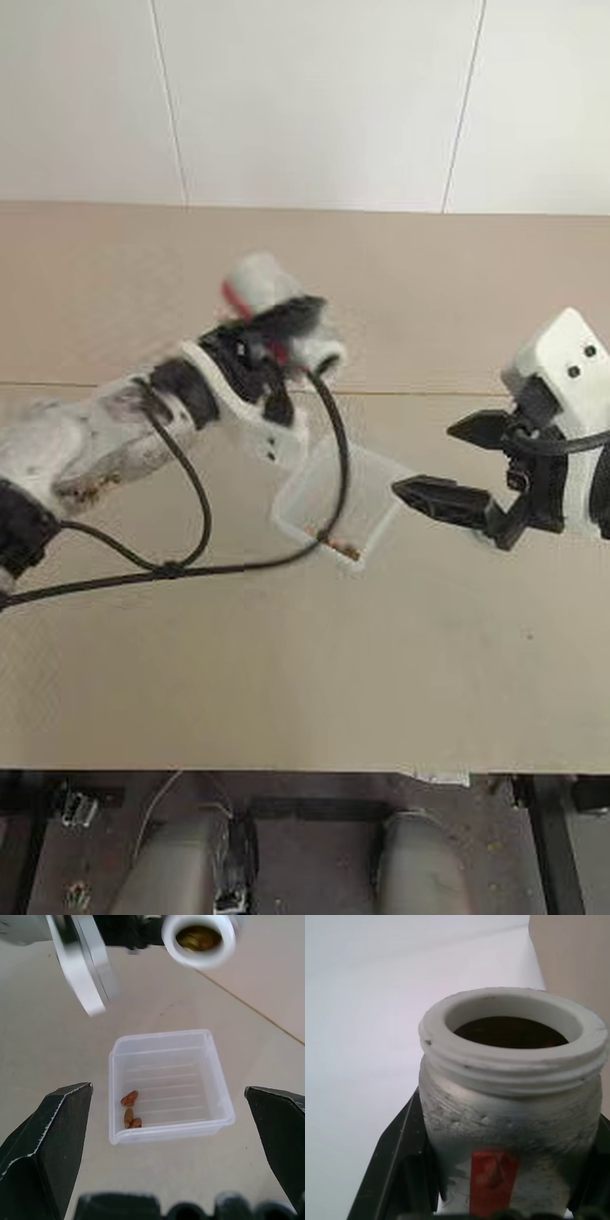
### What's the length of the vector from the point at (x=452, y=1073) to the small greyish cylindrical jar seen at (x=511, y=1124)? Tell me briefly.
Roughly 1.6 cm.

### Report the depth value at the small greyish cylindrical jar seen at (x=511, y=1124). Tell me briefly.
Roughly 5.2 cm.

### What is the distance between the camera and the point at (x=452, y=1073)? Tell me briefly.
5.3 cm, roughly.

